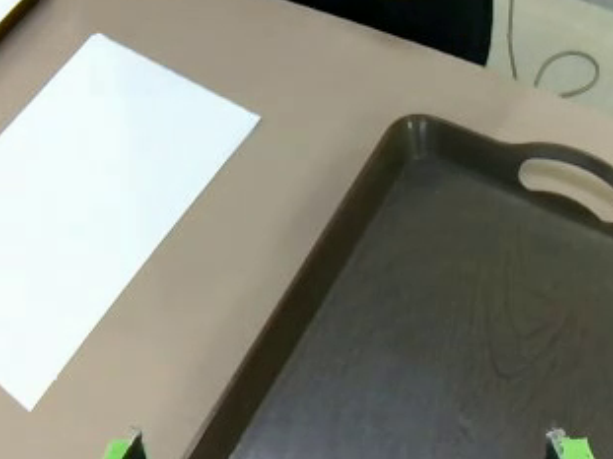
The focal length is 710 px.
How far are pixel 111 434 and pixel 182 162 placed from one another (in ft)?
0.737

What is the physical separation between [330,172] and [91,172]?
0.666 feet

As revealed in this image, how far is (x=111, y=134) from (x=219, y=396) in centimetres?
26.8

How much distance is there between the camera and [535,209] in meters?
0.508

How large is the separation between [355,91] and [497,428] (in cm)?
29.7

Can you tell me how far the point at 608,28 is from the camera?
69.25 inches

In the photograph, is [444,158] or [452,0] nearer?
[444,158]

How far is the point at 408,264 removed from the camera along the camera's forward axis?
0.502m

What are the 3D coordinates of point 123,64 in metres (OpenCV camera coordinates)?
(-0.171, -0.154, 0.637)

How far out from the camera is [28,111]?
0.629 metres

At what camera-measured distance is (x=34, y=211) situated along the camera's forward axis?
57.5 centimetres

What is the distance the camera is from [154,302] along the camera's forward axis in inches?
20.53

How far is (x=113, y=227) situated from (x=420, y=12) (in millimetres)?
444

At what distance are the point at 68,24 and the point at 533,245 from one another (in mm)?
495

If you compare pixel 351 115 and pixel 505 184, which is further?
pixel 351 115

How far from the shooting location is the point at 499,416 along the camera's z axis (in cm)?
44.4

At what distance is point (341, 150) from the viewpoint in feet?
1.840

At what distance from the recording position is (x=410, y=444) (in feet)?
1.458

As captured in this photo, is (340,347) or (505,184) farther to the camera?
(505,184)

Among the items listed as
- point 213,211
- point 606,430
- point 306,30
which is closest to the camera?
point 606,430

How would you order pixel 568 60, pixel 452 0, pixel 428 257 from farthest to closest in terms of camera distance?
pixel 568 60, pixel 452 0, pixel 428 257

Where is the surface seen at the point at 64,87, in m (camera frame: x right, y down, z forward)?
(-0.229, -0.133, 0.636)

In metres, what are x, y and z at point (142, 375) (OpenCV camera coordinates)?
(-0.118, 0.104, 0.497)
